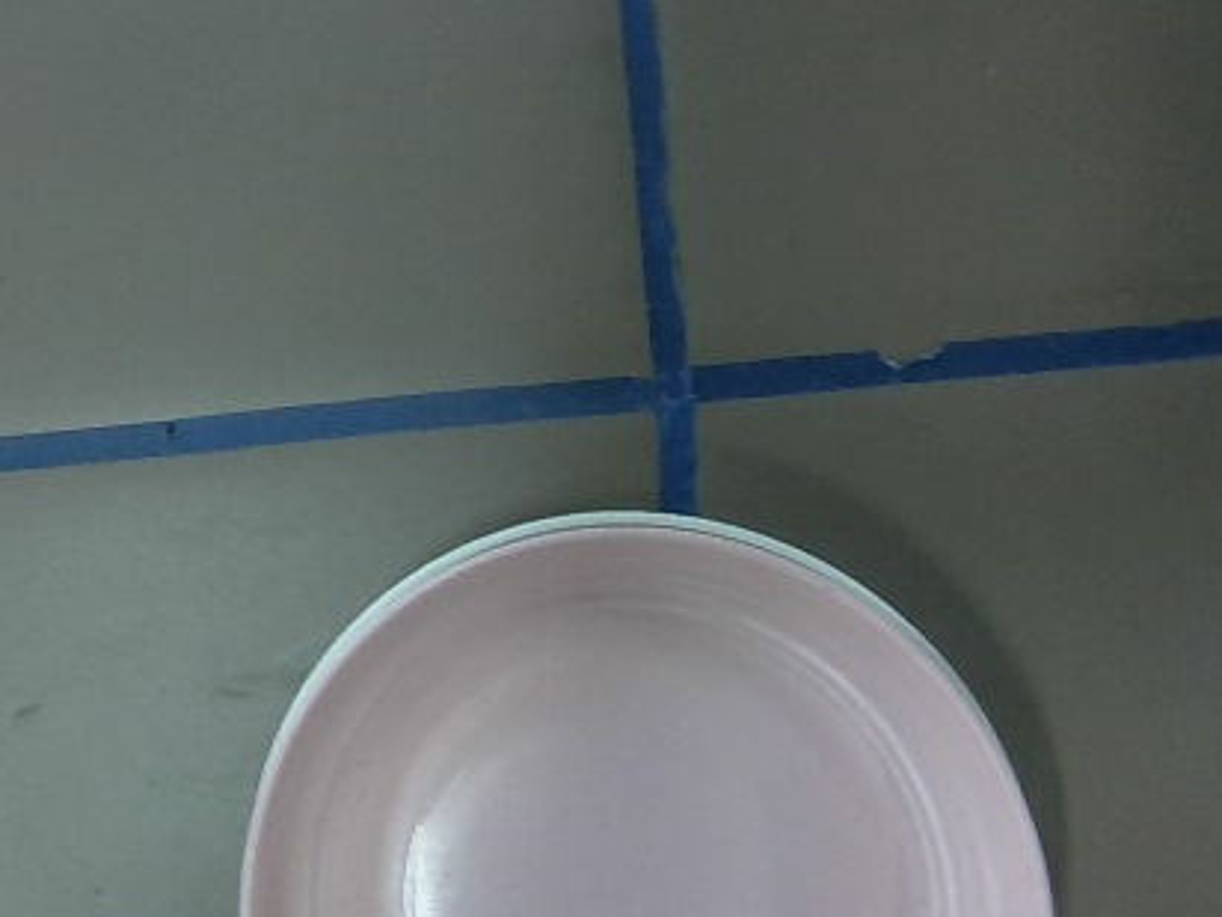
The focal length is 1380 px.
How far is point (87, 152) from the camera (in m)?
0.393
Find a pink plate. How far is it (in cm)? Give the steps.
Location: (642, 835)
Endpoints: (247, 845), (1039, 845)
Size in pixels = 1039 - 247 = 792 px
Actual size ≈ 20.2 cm
Distance from the camera = focal length * actual size / size in pixels = 1380 * 20.2 / 792 = 35.2 cm
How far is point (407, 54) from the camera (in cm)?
38.2
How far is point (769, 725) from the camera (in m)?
0.369
